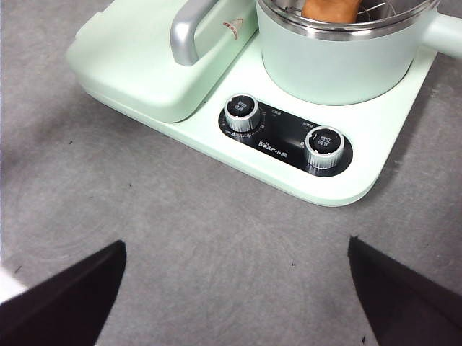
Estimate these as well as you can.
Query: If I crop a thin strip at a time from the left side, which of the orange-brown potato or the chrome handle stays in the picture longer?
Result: the orange-brown potato
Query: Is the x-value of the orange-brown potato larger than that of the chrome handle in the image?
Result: yes
